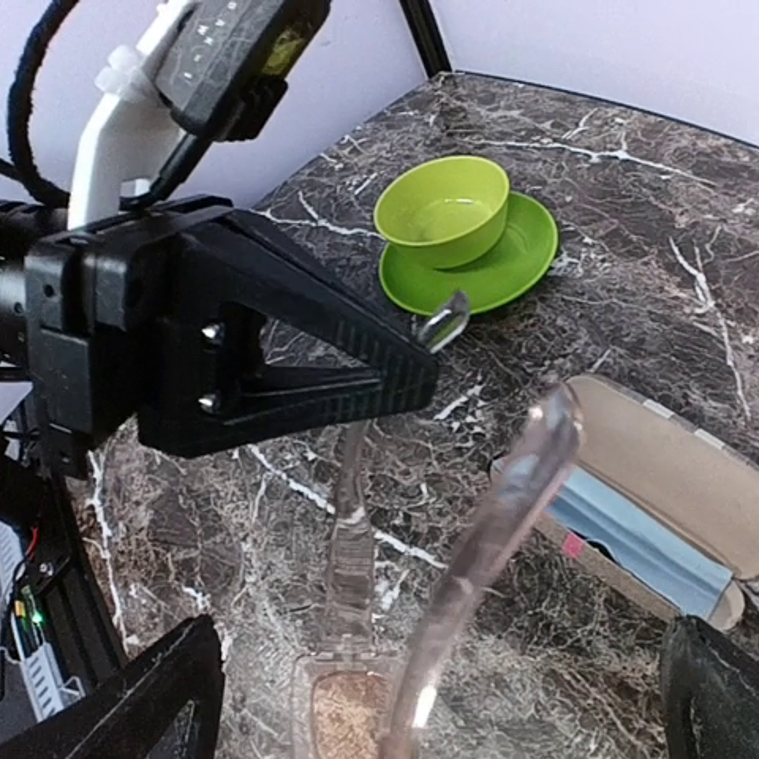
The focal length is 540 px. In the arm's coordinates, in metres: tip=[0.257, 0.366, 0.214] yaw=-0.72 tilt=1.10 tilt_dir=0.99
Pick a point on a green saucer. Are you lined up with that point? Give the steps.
Green saucer: pixel (497, 277)
Going straight down, the gripper lands at: (545, 696)
Offset right in the image ≈ -0.007 m
Offset up in the image ≈ 0.302 m
Image right, in the arm's axes = (cos(yaw), sin(yaw)) = (cos(-0.72), sin(-0.72)) = (0.752, -0.659)
Image up, in the arm's axes = (-sin(yaw), cos(yaw)) = (0.659, 0.752)
Move = offset right · image right + offset up · image up = -0.007 · (0.752, -0.659) + 0.302 · (0.659, 0.752) = (0.194, 0.232) m
Goal = tip + move = (0.257, 0.366) + (0.194, 0.232) = (0.451, 0.598) m
Length of the move = √(0.194² + 0.232²) = 0.302 m
Lined up (within 0.02 m)? 0.302 ≥ 0.02, so no
